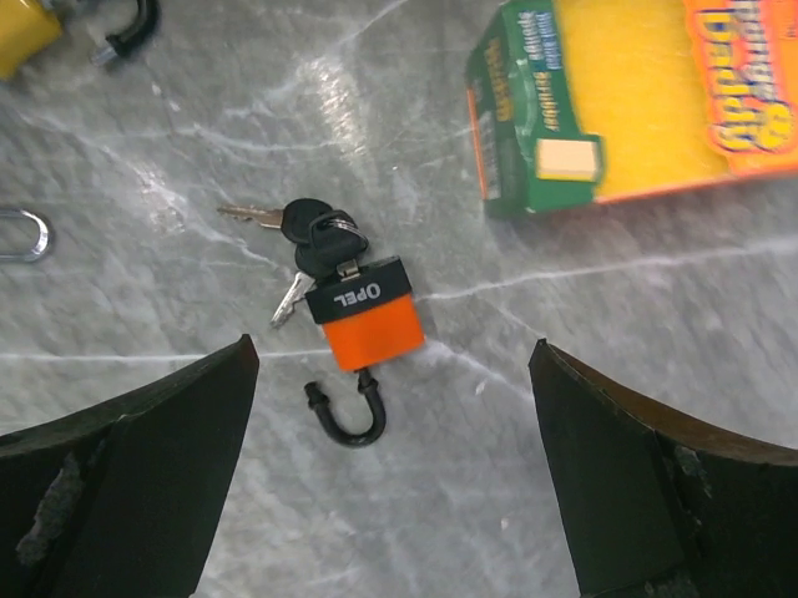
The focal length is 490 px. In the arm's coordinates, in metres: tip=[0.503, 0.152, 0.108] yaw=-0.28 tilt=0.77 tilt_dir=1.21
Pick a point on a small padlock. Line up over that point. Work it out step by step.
Small padlock: pixel (367, 317)
Where the gripper would land: (386, 320)
Error right in the picture ≈ -0.008 m
Error up in the picture ≈ 0.002 m
Picture right, in the arm's axes = (cos(yaw), sin(yaw)) = (cos(-0.28), sin(-0.28)) = (0.961, -0.276)
Picture up, in the arm's axes = (-sin(yaw), cos(yaw)) = (0.276, 0.961)
Move = error right × picture right + error up × picture up = -0.008 × (0.961, -0.276) + 0.002 × (0.276, 0.961) = (-0.007, 0.004) m
New position = tip + move = (0.503, 0.152) + (-0.007, 0.004) = (0.496, 0.156) m
Length of the move = √((-0.007)² + 0.004²) = 0.008 m
Already lined up (within 0.02 m)? 0.008 < 0.02, so yes
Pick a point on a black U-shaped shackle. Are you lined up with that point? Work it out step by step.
Black U-shaped shackle: pixel (367, 385)
Where the gripper would land: (386, 320)
Error right in the picture ≈ -0.008 m
Error up in the picture ≈ -0.033 m
Picture right, in the arm's axes = (cos(yaw), sin(yaw)) = (cos(-0.28), sin(-0.28)) = (0.961, -0.276)
Picture up, in the arm's axes = (-sin(yaw), cos(yaw)) = (0.276, 0.961)
Move = error right × picture right + error up × picture up = -0.008 × (0.961, -0.276) + (-0.033) × (0.276, 0.961) = (-0.017, -0.030) m
New position = tip + move = (0.503, 0.152) + (-0.017, -0.030) = (0.486, 0.122) m
Length of the move = √((-0.017)² + (-0.030)²) = 0.034 m
Lined up (within 0.02 m)? 0.034 ≥ 0.02, so no
